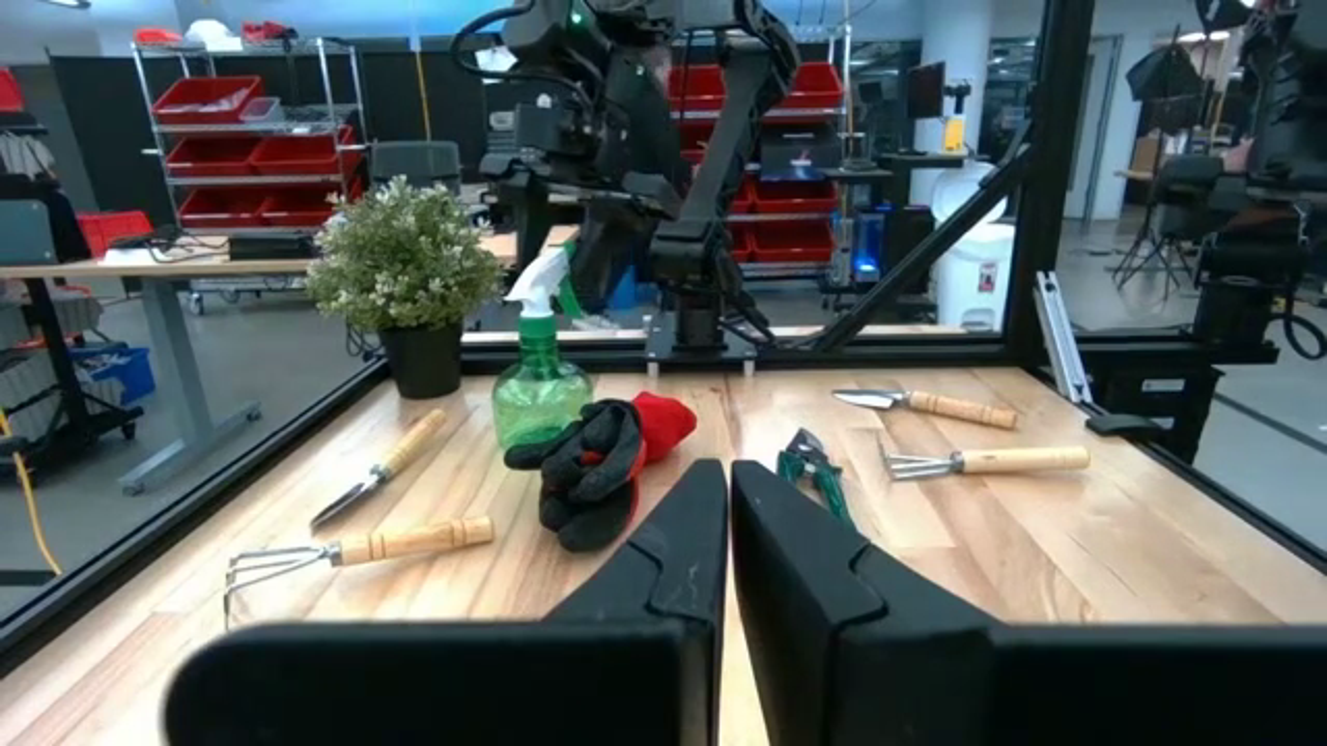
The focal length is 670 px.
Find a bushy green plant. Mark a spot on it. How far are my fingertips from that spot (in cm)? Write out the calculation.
Where the fingertips would meet: pixel (731, 496), depth ≈ 11.0 cm
Bushy green plant: pixel (403, 276), depth ≈ 61.6 cm
Forward = object depth − fingertip depth = 61.6 − 11.0 = 50.6 cm
Right of the fingertips ≈ -25.5 cm
Down from the fingertips ≈ -11.4 cm
Distance = √(forward² + right² + down²) = √(50.6² + (-25.5)² + (-11.4)²) = 57.8 cm
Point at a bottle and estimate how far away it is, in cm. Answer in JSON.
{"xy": [542, 390], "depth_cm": 52.0}
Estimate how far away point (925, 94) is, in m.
3.639
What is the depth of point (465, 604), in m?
0.387
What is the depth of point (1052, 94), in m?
0.661
